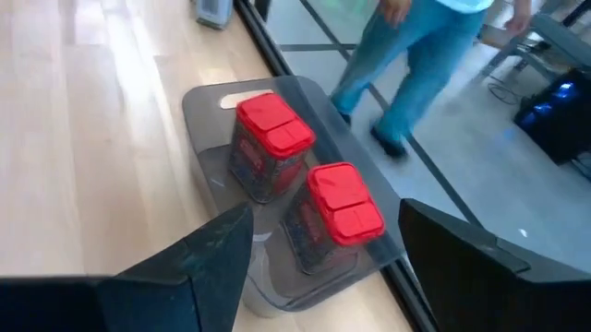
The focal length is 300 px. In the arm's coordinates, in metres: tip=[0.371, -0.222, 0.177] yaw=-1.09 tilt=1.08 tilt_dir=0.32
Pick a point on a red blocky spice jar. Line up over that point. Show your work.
Red blocky spice jar: at (273, 137)
Where the gripper would land: (264, 296)
Gap right in the image ≈ -0.005 m (as if seen from straight overhead; perspective puts the point's pixel right of the landing spot)
Gap up in the image ≈ 0.119 m
Image right, in the arm's axes = (cos(yaw), sin(yaw)) = (cos(-1.09), sin(-1.09)) = (0.462, -0.887)
Image up, in the arm's axes = (-sin(yaw), cos(yaw)) = (0.887, 0.462)
Move = gap right * image right + gap up * image up = -0.005 * (0.462, -0.887) + 0.119 * (0.887, 0.462) = (0.103, 0.059) m
Goal = tip + move = (0.371, -0.222) + (0.103, 0.059) = (0.474, -0.163) m
Distance to move = sqrt(0.103^2 + 0.059^2) = 0.119 m
Lined up before the move (within 0.02 m)? 0.119 >= 0.02, so no
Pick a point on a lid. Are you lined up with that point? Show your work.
Lid: at (349, 212)
Where the gripper would land: (264, 296)
Gap right in the image ≈ 0.057 m
Gap up in the image ≈ 0.062 m
Image right, in the arm's axes = (cos(yaw), sin(yaw)) = (cos(-1.09), sin(-1.09)) = (0.462, -0.887)
Image up, in the arm's axes = (-sin(yaw), cos(yaw)) = (0.887, 0.462)
Move = gap right * image right + gap up * image up = 0.057 * (0.462, -0.887) + 0.062 * (0.887, 0.462) = (0.081, -0.022) m
Goal = tip + move = (0.371, -0.222) + (0.081, -0.022) = (0.452, -0.244) m
Distance to move = sqrt(0.081^2 + (-0.022)^2) = 0.084 m
Lined up (within 0.02 m)? 0.084 >= 0.02, so no
